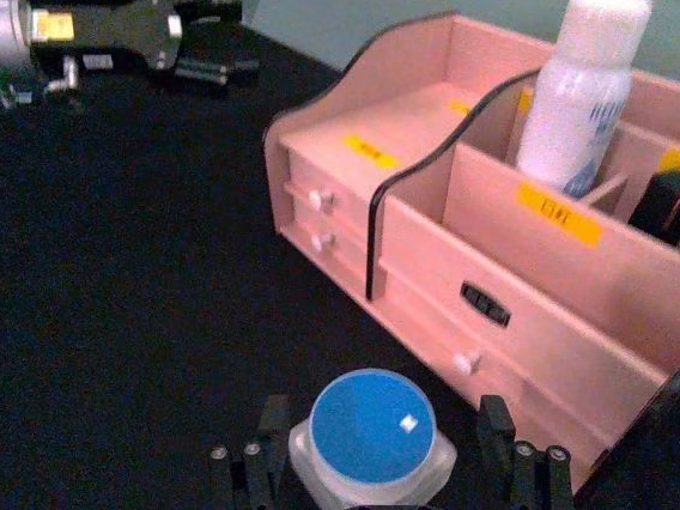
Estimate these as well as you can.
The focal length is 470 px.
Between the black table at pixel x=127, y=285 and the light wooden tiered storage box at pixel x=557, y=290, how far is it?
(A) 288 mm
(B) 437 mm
A
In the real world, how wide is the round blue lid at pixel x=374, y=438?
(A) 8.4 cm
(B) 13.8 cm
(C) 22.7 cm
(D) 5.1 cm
D
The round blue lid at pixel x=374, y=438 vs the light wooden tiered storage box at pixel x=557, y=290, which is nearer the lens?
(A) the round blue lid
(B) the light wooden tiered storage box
A
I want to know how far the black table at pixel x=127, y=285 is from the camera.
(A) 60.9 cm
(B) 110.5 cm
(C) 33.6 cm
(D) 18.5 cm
C
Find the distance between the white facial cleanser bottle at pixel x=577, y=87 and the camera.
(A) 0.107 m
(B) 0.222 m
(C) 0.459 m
B
